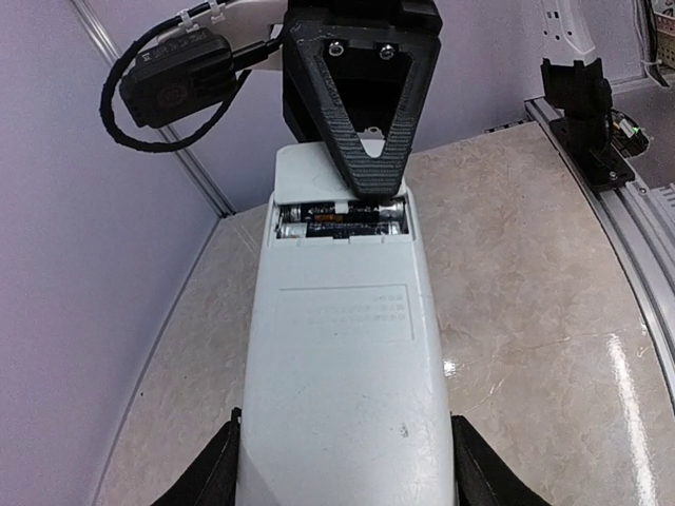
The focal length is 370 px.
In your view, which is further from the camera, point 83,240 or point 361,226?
point 83,240

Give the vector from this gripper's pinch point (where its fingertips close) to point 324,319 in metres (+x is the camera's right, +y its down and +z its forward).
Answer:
(-0.005, -0.033, 0.007)

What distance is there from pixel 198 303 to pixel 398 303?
0.60m

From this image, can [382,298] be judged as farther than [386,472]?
Yes

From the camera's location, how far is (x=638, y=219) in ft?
1.11

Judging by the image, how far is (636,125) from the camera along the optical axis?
16.78 inches

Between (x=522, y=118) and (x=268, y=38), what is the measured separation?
66.2 centimetres

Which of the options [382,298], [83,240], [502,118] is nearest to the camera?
[382,298]

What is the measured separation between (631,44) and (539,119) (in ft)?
0.94

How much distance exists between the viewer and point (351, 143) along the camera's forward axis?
128mm

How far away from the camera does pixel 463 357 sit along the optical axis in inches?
13.54

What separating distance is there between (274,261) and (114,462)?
553mm

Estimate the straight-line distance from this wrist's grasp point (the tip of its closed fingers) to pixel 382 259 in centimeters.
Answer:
5.4

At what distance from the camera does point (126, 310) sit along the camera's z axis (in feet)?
1.96

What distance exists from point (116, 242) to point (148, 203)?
0.12 meters

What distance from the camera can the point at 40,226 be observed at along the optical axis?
46.7 centimetres

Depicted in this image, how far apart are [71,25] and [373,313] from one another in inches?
34.49

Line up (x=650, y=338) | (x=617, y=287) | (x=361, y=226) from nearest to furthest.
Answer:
1. (x=361, y=226)
2. (x=650, y=338)
3. (x=617, y=287)

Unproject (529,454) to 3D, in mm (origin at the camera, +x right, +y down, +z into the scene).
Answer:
(157, 165, 247)

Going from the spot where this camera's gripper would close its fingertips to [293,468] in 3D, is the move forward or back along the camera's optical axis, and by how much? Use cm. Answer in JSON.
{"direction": "back", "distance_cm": 1.8}

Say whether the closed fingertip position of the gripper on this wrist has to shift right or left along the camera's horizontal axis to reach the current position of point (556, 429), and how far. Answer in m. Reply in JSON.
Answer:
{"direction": "right", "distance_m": 0.180}

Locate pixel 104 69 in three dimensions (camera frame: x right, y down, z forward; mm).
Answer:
(-504, -398, 624)

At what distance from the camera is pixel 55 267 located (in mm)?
482

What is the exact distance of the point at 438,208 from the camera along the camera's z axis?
523 millimetres

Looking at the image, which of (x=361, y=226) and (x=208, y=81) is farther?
(x=208, y=81)

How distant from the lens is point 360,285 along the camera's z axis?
10.8cm

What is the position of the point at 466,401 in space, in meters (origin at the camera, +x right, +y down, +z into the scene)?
(0.117, 0.135, 0.310)
